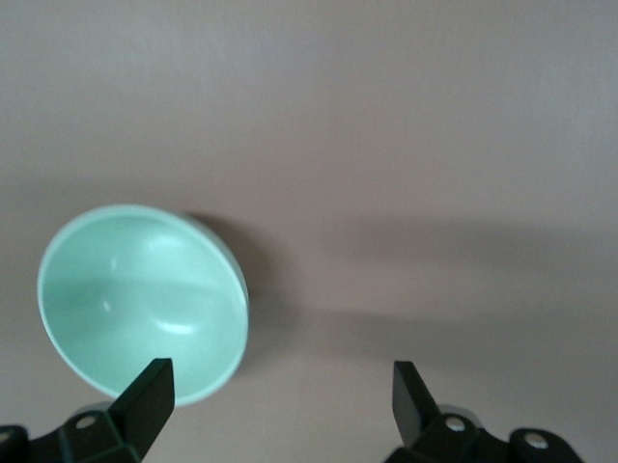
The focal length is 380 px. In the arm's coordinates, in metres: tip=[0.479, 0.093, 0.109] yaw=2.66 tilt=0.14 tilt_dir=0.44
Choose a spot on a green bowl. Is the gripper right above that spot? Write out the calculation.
Green bowl: pixel (140, 285)
Where the gripper would land: (307, 280)
Offset right in the image: about -0.124 m
Offset up in the image: about -0.004 m
Image right, in the arm's axes = (cos(yaw), sin(yaw)) = (cos(2.66), sin(2.66)) = (-0.886, 0.463)
Image up, in the arm's axes = (-sin(yaw), cos(yaw)) = (-0.463, -0.886)
Move = offset right * image right + offset up * image up = -0.124 * (-0.886, 0.463) + (-0.004) * (-0.463, -0.886) = (0.112, -0.054) m
Goal = tip + move = (0.479, 0.093) + (0.112, -0.054) = (0.591, 0.039) m
Distance to move = sqrt(0.112^2 + (-0.054)^2) = 0.124 m
Lined up (within 0.02 m)? 0.124 >= 0.02, so no
